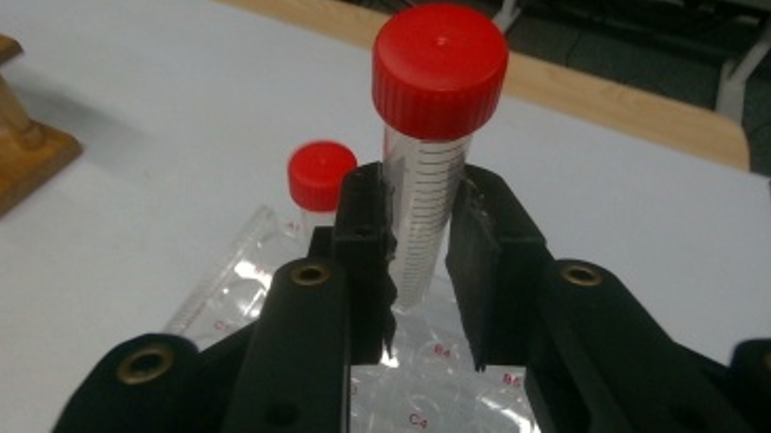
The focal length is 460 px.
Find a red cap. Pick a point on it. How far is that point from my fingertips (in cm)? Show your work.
Where the fingertips would meet: at (409, 205), depth ≈ 11.2 cm
Red cap: at (440, 47), depth ≈ 5.7 cm
Ahead = object depth − fingertip depth = 5.7 − 11.2 = -5.5 cm
Right of the fingertips ≈ 0.0 cm
Down from the fingertips ≈ -2.3 cm
Distance = √(ahead² + right² + down²) = √((-5.5)² + 0.0² + (-2.3)²) = 6.0 cm
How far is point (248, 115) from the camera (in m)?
0.342
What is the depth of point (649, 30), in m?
1.671
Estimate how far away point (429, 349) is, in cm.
15.8
